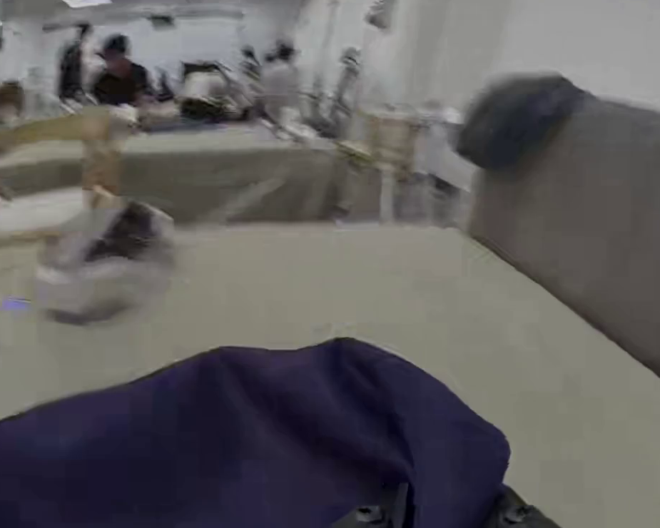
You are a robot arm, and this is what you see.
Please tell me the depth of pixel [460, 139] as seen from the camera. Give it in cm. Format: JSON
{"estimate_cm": 75.6}
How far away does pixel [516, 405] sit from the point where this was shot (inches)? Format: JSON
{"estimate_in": 14.0}
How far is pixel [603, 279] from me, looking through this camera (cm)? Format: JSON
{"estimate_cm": 50.6}
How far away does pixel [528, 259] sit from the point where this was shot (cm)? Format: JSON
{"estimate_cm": 67.1}
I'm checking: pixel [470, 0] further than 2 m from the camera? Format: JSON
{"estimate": true}
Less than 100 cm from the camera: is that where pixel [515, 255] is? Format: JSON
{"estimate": true}
